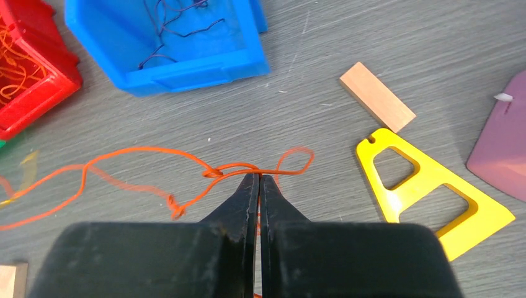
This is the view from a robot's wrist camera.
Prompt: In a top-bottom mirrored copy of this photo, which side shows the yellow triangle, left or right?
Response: right

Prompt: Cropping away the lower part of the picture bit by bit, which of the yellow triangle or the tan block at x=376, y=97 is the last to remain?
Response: the tan block

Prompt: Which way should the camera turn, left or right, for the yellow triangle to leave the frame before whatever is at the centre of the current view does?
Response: left

